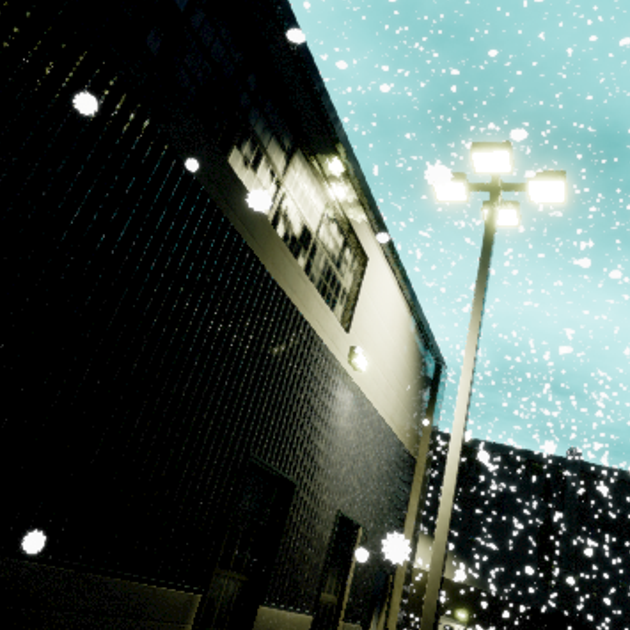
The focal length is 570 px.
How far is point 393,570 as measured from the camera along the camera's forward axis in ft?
43.8

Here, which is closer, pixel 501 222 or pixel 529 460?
pixel 501 222

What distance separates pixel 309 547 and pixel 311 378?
2.58 meters

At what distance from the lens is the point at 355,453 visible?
10.5 meters

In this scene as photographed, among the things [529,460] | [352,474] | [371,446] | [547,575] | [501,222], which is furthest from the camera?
[529,460]

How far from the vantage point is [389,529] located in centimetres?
1283

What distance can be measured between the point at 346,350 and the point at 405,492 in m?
5.49

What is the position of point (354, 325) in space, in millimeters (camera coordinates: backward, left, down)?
(-9845, -625, 109)

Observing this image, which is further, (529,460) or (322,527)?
(529,460)

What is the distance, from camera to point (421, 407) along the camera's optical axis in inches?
568

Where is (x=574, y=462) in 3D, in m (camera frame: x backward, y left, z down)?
(-46.89, -19.30, 10.62)

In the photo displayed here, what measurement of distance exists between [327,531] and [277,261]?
4.79 metres

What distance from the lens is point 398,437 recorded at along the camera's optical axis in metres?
12.8

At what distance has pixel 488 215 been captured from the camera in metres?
11.1

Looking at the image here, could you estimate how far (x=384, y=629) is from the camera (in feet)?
42.6

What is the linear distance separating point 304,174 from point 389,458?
681 centimetres

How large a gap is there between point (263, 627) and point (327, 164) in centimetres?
629

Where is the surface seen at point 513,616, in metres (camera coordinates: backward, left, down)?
(-45.81, -13.97, 21.15)

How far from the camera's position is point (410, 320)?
42.5 feet

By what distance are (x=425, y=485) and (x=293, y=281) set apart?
867 centimetres

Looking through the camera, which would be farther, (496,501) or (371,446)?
(496,501)

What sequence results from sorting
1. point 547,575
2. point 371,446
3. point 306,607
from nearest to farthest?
point 306,607, point 371,446, point 547,575

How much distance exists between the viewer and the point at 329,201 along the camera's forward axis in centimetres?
877
